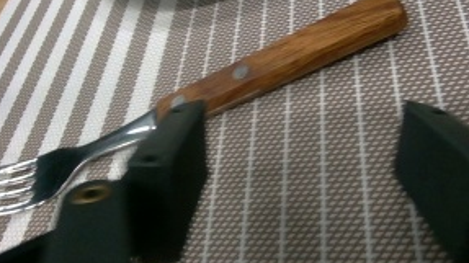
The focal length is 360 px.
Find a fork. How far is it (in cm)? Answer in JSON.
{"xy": [8, 188], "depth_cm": 15.7}
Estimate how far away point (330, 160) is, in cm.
11.4
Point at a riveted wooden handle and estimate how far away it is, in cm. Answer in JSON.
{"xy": [373, 18], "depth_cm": 12.4}
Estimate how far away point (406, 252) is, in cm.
9.5
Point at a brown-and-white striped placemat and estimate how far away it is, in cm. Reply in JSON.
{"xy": [308, 216], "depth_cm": 10.8}
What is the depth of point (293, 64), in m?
0.125
